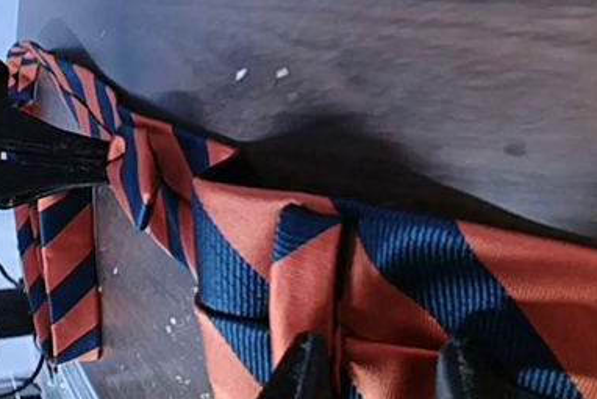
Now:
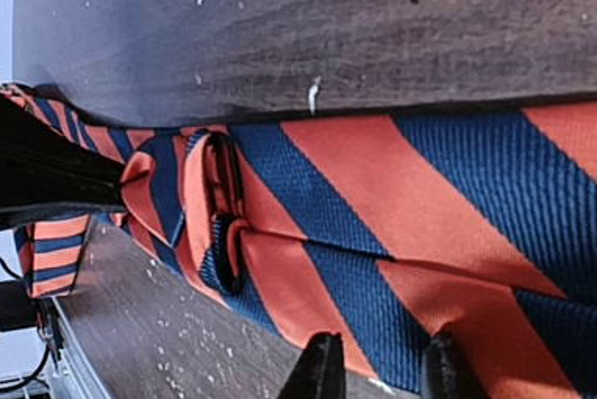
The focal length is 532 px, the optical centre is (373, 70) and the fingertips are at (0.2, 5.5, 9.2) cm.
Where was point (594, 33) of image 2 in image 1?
out of view
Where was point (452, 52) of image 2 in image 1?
[556, 217]
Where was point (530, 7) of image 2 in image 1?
out of view
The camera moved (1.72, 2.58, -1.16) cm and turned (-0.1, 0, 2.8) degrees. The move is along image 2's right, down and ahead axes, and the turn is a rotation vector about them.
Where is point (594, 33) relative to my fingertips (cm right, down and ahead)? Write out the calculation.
In image 1: out of view, so can't triangulate
Depth by eye ~ 7.4 cm
Right of the camera ~ 3.3 cm
Down from the camera ~ -0.5 cm
From the fingertips = (right, down, depth) - fingertips = (3.3, -0.5, 7.4) - (0.2, 5.5, 9.2) = (3.1, -6.0, -1.8) cm
Would the fingertips close on that exact spot? no
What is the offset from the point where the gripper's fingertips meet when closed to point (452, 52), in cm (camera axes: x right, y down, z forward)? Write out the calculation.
In image 1: (556, 217)
Lens distortion: large, but it mostly cancels out here
Without the rotation = (556, 217) rotated by (0.1, 0, -2.8) degrees = (563, 207)
Disparity in y = 207 - 52 = 155 px
Pixels from centre = 207 - 70 = 137 px
Depth = (focal length * move down - pixels from centre * move ahead) / disparity = (532 * 2.58 - 137 * (-1.16)) / 155 = (1372.56 - (-158.92)) / 155 = 1531.48 / 155 = 9.9 cm
Right of the camera = (x - centre x) * depth / focal length = (452 - 373) * 9.9 / 532 = 1.5 cm
Down from the camera = (y - centre y) * depth / focal length = (52 - 70) * 9.9 / 532 = -0.3 cm
From the fingertips = (right, down, depth) - fingertips = (1.5, -0.3, 9.9) - (0.2, 5.5, 9.2) = (1.3, -5.8, 0.7) cm
Would the fingertips close on that exact spot? no
